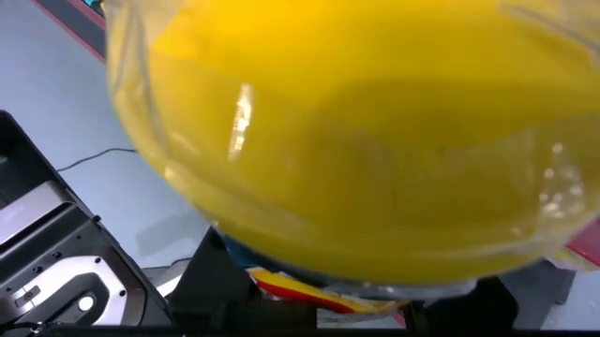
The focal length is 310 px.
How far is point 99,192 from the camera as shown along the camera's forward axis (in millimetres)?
1374

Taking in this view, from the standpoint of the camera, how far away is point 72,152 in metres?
1.462

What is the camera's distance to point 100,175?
140.9 centimetres

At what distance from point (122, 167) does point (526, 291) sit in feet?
4.962

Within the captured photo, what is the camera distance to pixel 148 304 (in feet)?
1.252

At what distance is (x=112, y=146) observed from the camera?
1.455 metres

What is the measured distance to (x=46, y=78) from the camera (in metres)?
1.658

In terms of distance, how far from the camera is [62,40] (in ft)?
5.800

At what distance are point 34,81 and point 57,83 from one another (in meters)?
0.141

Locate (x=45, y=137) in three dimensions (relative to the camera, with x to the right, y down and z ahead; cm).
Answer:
(-123.6, -15.2, 150.5)

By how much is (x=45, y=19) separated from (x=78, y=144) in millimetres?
993

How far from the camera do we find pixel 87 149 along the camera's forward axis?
146.3 centimetres

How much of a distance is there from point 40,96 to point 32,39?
464 mm

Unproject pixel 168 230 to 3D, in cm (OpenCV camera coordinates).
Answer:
(-53.3, 25.6, 126.2)

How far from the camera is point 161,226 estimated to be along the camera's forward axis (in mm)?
1274

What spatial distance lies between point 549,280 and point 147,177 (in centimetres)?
140.3

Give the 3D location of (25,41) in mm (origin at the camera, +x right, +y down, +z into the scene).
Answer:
(-1579, -735, 1791)
